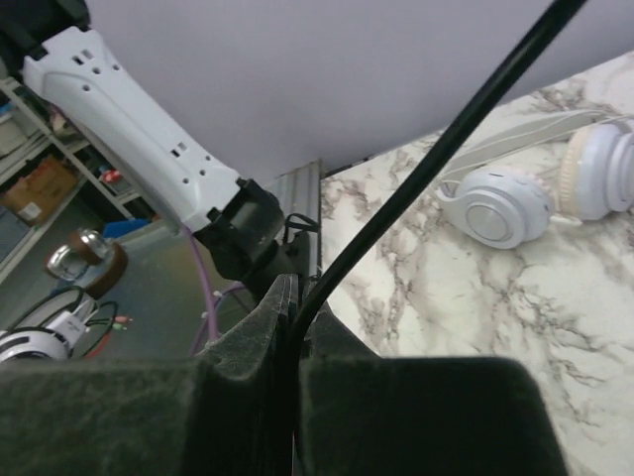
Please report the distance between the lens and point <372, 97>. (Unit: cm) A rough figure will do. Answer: About 62 cm.
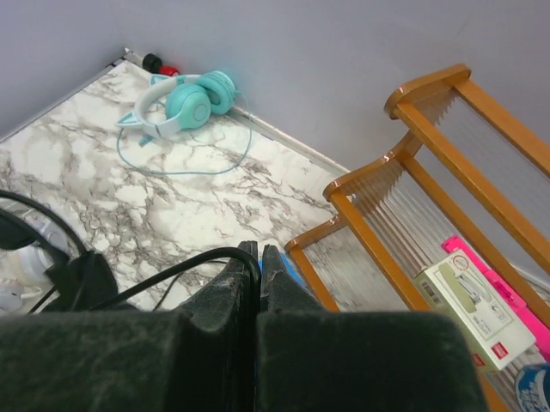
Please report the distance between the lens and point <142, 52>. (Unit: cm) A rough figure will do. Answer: About 77 cm.
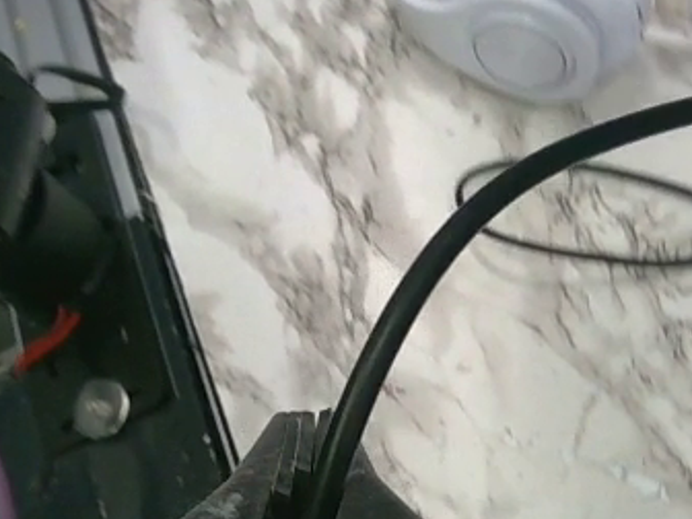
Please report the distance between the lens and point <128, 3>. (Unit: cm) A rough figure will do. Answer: About 50 cm.
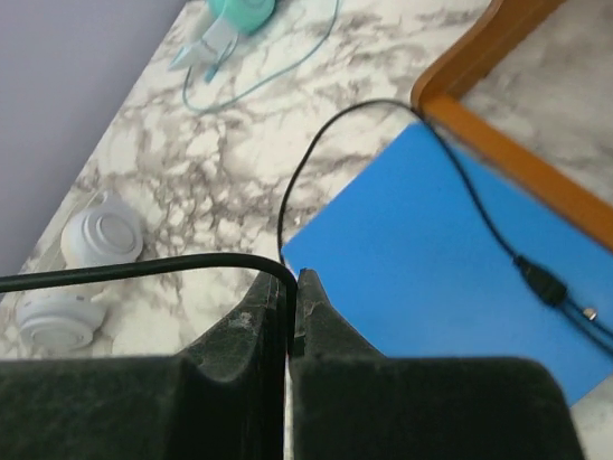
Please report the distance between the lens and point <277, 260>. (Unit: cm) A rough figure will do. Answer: About 39 cm.
